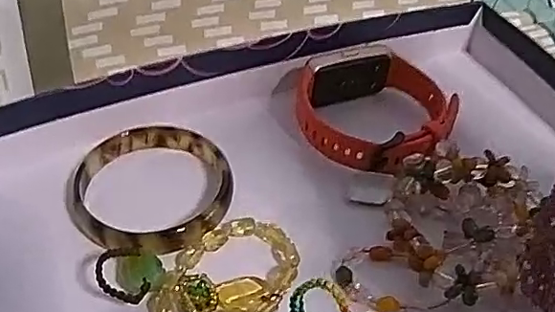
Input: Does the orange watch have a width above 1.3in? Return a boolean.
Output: True
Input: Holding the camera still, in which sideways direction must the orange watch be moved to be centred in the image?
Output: Left.
